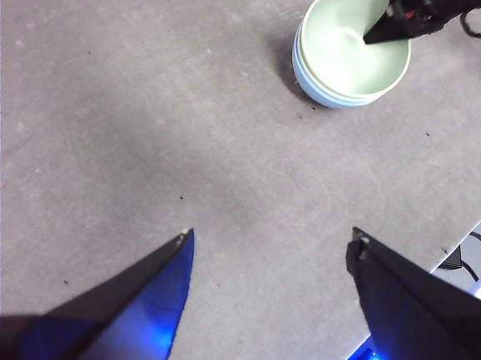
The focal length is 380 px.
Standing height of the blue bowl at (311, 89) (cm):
7
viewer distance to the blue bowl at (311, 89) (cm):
48
